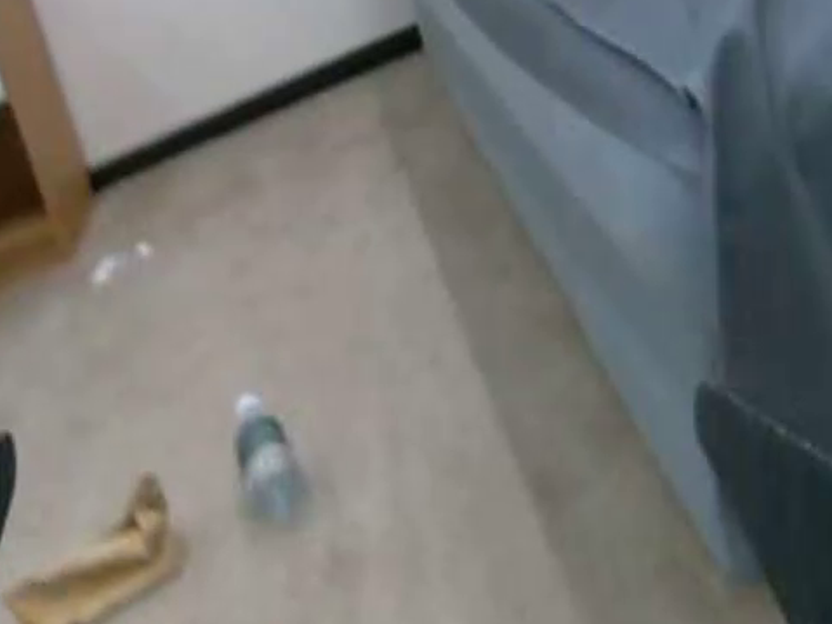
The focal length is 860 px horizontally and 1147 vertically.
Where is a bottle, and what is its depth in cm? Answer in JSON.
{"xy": [275, 487], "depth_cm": 87.9}
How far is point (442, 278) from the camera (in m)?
1.16
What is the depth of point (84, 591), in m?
0.89
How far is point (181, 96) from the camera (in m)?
2.00
